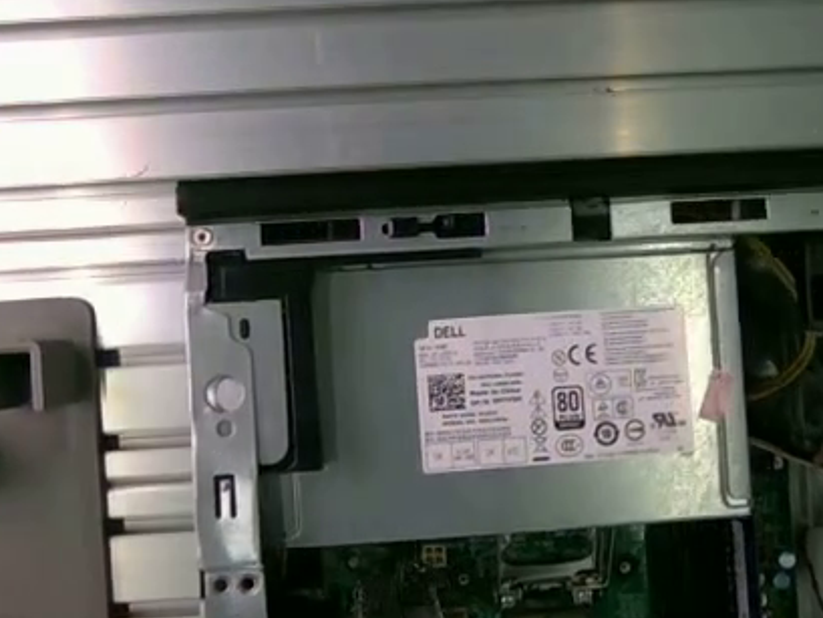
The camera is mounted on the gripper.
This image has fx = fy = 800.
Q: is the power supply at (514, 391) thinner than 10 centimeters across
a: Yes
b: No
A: a
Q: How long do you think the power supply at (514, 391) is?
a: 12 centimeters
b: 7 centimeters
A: a
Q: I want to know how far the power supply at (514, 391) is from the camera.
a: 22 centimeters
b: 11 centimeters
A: a
